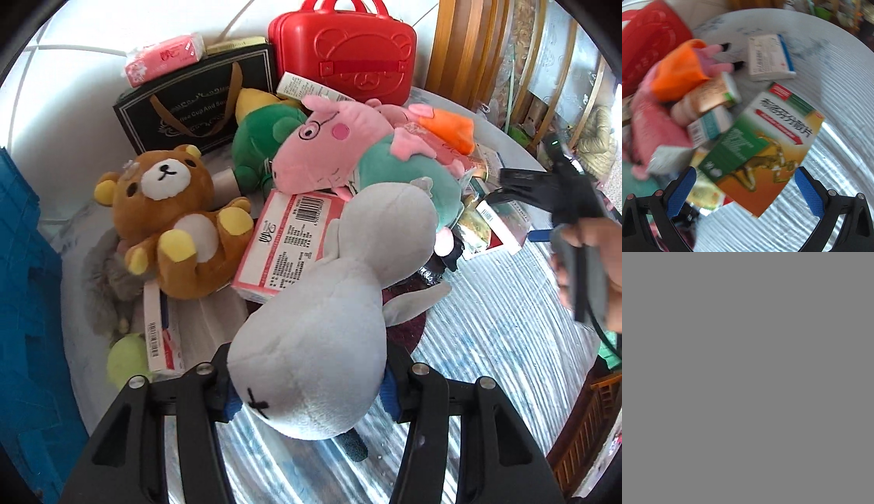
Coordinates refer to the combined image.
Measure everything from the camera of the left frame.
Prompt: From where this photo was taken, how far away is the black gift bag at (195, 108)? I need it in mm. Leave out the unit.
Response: 296

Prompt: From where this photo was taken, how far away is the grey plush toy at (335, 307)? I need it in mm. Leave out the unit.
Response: 82

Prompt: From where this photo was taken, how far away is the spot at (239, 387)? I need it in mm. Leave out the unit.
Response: 65

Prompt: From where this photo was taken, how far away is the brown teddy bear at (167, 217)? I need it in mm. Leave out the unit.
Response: 192

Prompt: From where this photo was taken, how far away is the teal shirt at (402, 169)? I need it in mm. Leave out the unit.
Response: 176

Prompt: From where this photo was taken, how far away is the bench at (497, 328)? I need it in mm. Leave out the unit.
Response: 219

